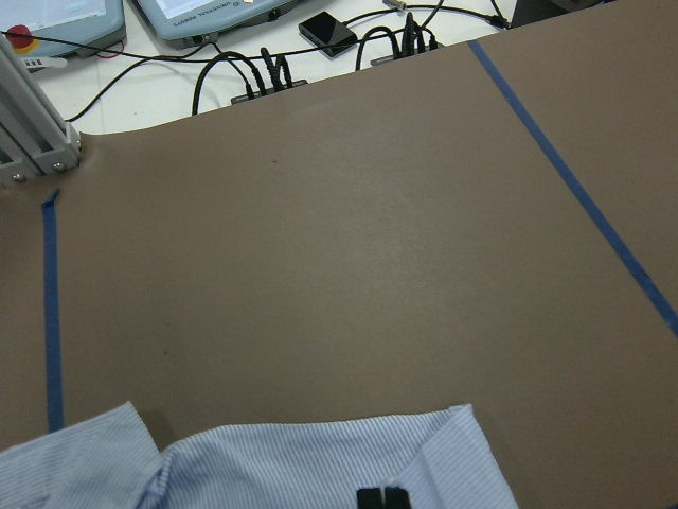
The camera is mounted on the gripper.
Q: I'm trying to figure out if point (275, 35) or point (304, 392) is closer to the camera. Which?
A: Point (304, 392) is closer to the camera.
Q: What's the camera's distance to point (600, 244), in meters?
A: Close to 0.352 m.
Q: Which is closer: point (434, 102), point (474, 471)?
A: Point (474, 471) is in front.
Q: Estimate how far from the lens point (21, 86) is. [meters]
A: Approximately 0.344 m.
